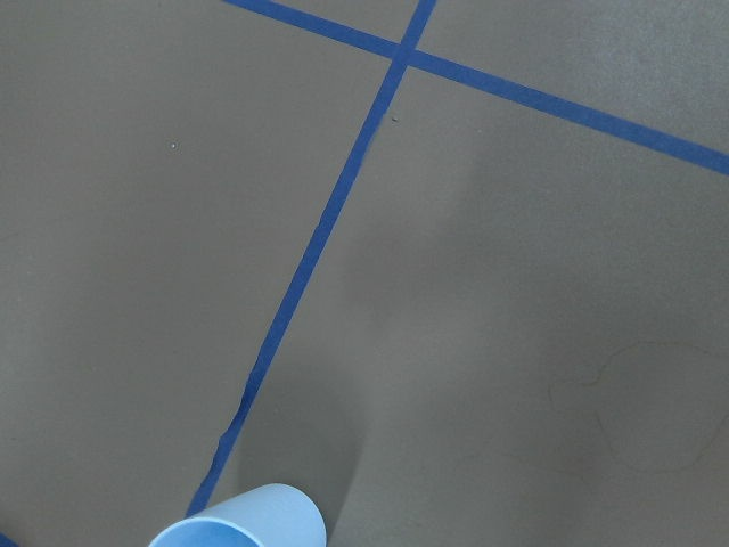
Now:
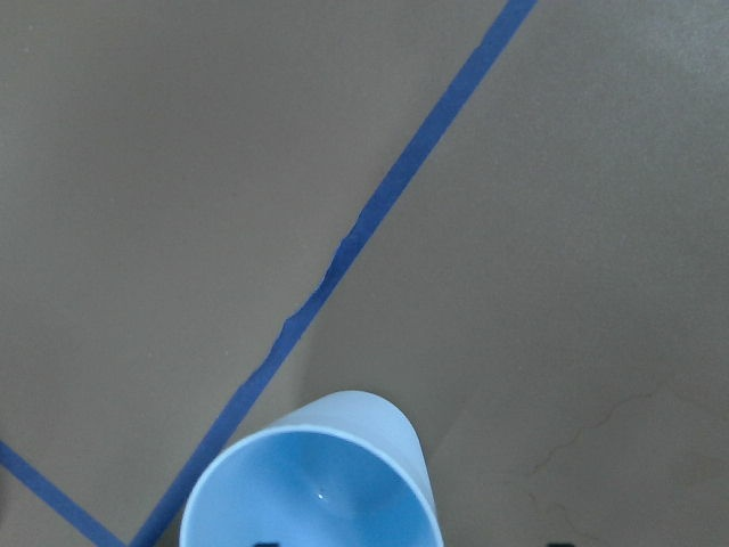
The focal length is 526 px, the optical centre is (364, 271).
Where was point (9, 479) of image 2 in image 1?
out of view
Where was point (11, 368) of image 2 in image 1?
[39, 503]
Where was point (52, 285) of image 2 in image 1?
[60, 436]
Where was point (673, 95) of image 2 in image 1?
[449, 237]
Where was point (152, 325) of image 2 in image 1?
[130, 455]
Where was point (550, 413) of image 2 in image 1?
[412, 478]
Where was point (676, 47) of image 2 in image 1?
[444, 204]
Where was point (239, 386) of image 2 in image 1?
[195, 492]
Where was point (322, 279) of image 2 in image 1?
[240, 404]
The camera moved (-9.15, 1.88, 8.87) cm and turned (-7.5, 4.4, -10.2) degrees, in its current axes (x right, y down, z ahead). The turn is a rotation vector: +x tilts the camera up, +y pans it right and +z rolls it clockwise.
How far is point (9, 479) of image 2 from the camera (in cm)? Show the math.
Match in image 1: out of view, so can't triangulate
Depth ~ 26.1 cm
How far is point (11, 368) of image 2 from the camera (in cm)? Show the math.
Match in image 1: (39, 503)
Lens distortion: small
With the camera's turn undone = (39, 503) rotated by (7.5, -4.4, 10.2) degrees = (-36, 371)
Parallax in x = -36 - 11 = -47 px
Pixels from centre = -36 - 364 = -400 px
Depth = (focal length * move right - pixels from centre * move ahead) / parallax = (526 * (-9.15) - (-400) * 8.87) / (-47) = (-4812.9 - (-3548)) / (-47) = -1264.9 / (-47) = 26.9 cm
